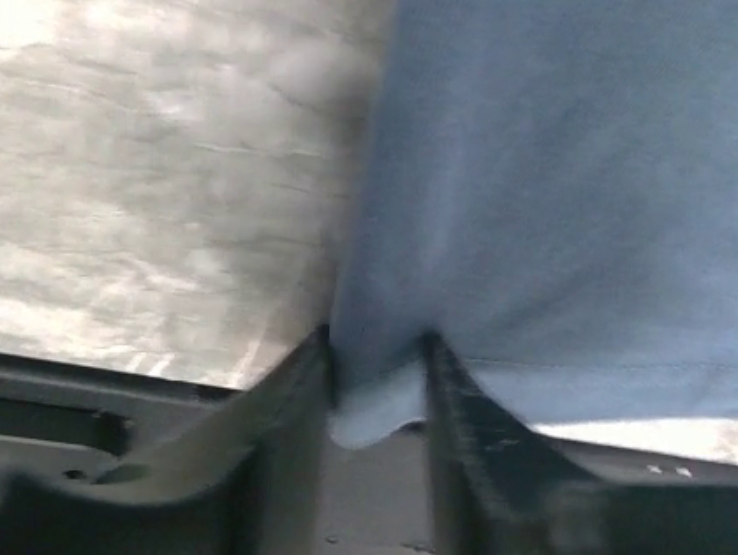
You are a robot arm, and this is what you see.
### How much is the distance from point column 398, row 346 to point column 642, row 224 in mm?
54 mm

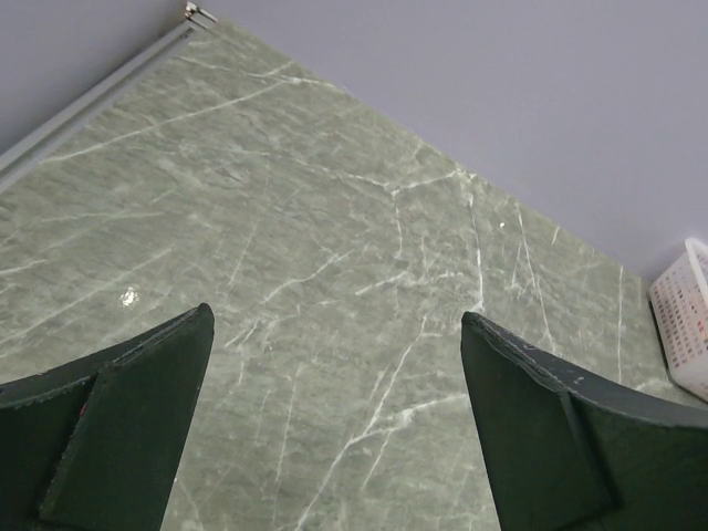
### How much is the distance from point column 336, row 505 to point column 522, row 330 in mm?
330 mm

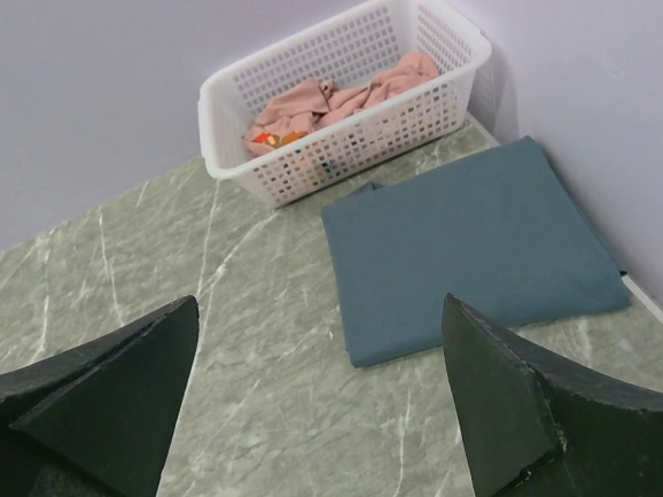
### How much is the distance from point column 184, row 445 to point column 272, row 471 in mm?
100 mm

